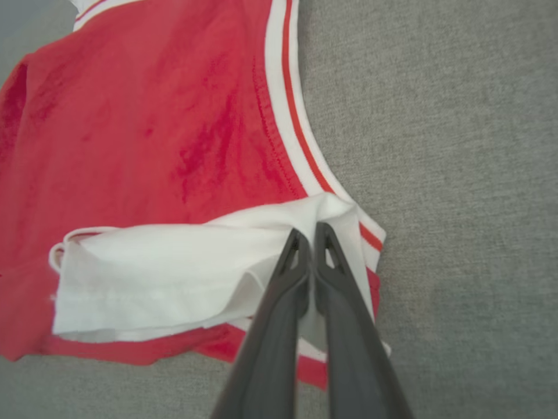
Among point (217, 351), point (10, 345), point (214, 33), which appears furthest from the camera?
point (10, 345)

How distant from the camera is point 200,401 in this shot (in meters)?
0.146

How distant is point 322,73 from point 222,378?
15.7 cm

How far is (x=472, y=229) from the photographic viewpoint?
0.105m

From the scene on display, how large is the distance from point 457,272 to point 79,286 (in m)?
0.144

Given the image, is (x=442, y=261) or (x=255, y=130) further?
(x=255, y=130)

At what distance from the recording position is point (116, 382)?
16.9 centimetres

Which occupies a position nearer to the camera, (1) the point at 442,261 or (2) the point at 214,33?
(1) the point at 442,261

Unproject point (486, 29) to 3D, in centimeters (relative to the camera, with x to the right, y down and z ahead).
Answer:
(8.8, -7.7, 11.3)

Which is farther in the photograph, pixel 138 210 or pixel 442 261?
pixel 138 210

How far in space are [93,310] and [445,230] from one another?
13.6cm

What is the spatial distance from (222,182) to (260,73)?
0.059 meters

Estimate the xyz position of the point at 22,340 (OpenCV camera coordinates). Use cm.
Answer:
(-16.7, 8.6, 19.2)

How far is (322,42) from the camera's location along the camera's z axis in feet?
0.472

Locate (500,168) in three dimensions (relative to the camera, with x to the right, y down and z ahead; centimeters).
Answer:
(8.5, -1.6, 10.3)

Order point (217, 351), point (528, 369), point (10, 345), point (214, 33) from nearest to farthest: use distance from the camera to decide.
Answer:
point (528, 369)
point (217, 351)
point (214, 33)
point (10, 345)

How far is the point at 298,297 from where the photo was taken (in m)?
0.076

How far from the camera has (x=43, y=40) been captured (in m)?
0.290

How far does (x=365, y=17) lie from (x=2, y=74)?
38.6 cm

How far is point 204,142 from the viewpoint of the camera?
6.14 inches

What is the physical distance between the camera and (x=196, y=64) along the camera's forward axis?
166mm

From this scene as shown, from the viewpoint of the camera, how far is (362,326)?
2.48 inches

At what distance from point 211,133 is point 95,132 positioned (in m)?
0.092
